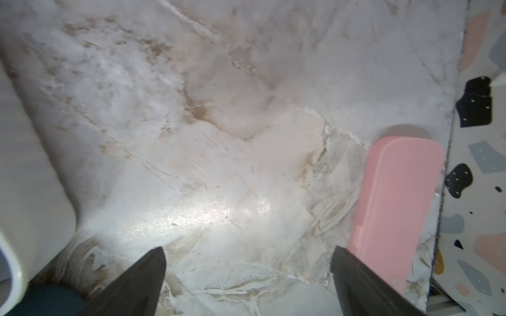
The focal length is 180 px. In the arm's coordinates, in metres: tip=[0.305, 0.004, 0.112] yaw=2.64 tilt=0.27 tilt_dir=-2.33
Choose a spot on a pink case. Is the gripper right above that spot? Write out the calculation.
Pink case: at (404, 160)
Spot straight below the gripper: (244, 187)
Error right in the picture ≈ 0.168 m
Error up in the picture ≈ 0.029 m
Picture right, in the arm's axes = (cos(yaw), sin(yaw)) = (cos(2.64), sin(2.64)) = (-0.877, 0.481)
Picture up, in the arm's axes = (-sin(yaw), cos(yaw)) = (-0.481, -0.877)
Move = error right * picture right + error up * picture up = 0.168 * (-0.877, 0.481) + 0.029 * (-0.481, -0.877) = (-0.161, 0.055) m
Goal = tip + move = (0.305, 0.004) + (-0.161, 0.055) = (0.144, 0.059) m
Distance to move = sqrt((-0.161)^2 + 0.055^2) = 0.170 m
Lined up (within 0.02 m)? 0.170 >= 0.02, so no
